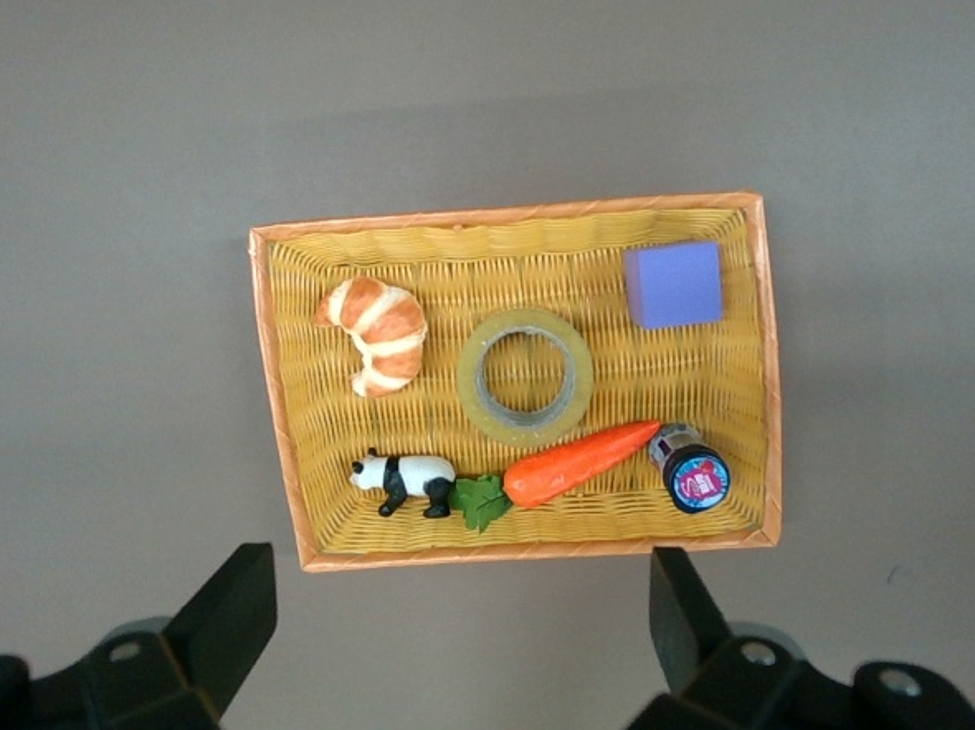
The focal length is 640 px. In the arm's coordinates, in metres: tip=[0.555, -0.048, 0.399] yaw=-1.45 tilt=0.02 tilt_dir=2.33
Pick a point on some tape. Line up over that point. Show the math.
Tape: pixel (514, 426)
Spot straight below the gripper: (500, 367)
Error right in the picture ≈ 0.012 m
Error up in the picture ≈ -0.046 m
Picture right, in the arm's axes = (cos(yaw), sin(yaw)) = (cos(-1.45), sin(-1.45)) = (0.121, -0.993)
Picture up, in the arm's axes = (-sin(yaw), cos(yaw)) = (0.993, 0.121)
Move = error right * picture right + error up * picture up = 0.012 * (0.121, -0.993) + (-0.046) * (0.993, 0.121) = (-0.044, -0.017) m
Goal = tip + move = (0.555, -0.048) + (-0.044, -0.017) = (0.511, -0.065) m
Distance to move = sqrt((-0.044)^2 + (-0.017)^2) = 0.047 m
Lined up before the move (within 0.02 m)? 0.047 >= 0.02, so no
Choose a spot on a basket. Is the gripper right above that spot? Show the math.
Basket: pixel (473, 265)
Spot straight below the gripper: (500, 367)
Error right in the picture ≈ -0.022 m
Error up in the picture ≈ 0.088 m
Picture right, in the arm's axes = (cos(yaw), sin(yaw)) = (cos(-1.45), sin(-1.45)) = (0.121, -0.993)
Picture up, in the arm's axes = (-sin(yaw), cos(yaw)) = (0.993, 0.121)
Move = error right * picture right + error up * picture up = -0.022 * (0.121, -0.993) + 0.088 * (0.993, 0.121) = (0.085, 0.032) m
Goal = tip + move = (0.555, -0.048) + (0.085, 0.032) = (0.640, -0.016) m
Distance to move = sqrt(0.085^2 + 0.032^2) = 0.091 m
Lined up (within 0.02 m)? 0.091 >= 0.02, so no
